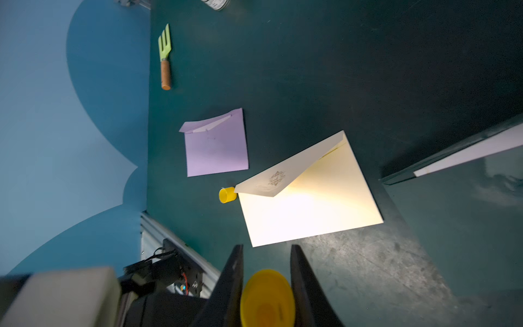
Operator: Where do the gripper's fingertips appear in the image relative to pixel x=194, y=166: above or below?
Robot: Below.
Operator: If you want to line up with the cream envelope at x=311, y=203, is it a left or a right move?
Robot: Right.
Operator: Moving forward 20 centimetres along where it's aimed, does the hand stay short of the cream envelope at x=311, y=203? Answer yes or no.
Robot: No.
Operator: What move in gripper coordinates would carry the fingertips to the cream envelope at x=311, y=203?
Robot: 6.6 centimetres to the right / 9.2 centimetres down / 14.6 centimetres forward.
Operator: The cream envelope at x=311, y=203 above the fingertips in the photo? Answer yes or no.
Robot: Yes.
